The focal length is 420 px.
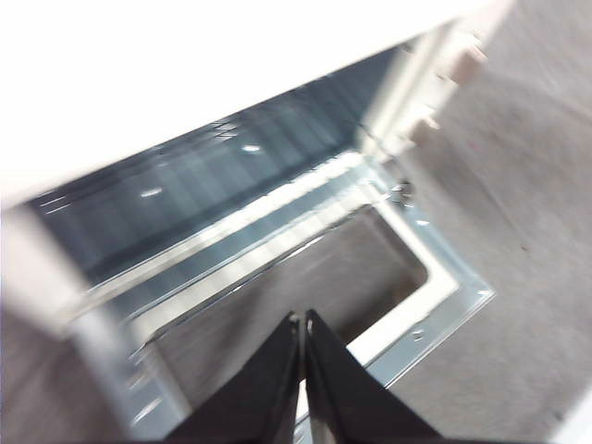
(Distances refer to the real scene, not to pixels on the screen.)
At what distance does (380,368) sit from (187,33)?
0.841 ft

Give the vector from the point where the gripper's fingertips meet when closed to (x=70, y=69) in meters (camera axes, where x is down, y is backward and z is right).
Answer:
(-0.084, -0.028, -0.084)

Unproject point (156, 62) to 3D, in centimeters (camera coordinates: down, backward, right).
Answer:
(-6.4, -16.9, -5.8)

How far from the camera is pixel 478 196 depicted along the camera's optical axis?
46.7 centimetres

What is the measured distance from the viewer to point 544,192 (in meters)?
0.489

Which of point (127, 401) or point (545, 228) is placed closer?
point (127, 401)

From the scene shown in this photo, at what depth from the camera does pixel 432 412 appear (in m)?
0.349

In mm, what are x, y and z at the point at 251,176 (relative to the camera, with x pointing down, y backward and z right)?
(-43, -385, -47)

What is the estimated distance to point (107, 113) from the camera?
166mm

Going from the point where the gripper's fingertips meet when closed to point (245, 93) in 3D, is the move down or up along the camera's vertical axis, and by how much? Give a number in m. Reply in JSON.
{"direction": "up", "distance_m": 0.090}

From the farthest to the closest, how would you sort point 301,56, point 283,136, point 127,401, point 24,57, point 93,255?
point 283,136, point 93,255, point 127,401, point 301,56, point 24,57

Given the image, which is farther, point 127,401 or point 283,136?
point 283,136

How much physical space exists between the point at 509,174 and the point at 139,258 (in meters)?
0.411

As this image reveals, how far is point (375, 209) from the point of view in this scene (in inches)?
16.90

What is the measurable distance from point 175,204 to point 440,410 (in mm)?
280

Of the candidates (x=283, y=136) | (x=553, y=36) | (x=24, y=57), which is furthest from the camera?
(x=553, y=36)

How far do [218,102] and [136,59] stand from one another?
0.126 ft

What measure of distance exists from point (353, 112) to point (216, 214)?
0.148 m

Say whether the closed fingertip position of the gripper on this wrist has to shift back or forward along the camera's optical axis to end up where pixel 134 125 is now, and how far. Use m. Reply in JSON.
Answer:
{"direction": "forward", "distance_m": 0.050}

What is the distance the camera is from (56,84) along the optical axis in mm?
151

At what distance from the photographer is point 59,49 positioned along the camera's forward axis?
0.144 m

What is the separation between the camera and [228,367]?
13.10 inches

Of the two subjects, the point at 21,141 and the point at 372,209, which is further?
the point at 372,209

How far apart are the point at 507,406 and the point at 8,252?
0.382 metres

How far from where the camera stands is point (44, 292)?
0.225 m

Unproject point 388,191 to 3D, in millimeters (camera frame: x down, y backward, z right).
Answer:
(-31, -413, 84)

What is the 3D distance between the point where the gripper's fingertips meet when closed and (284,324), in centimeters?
1.5
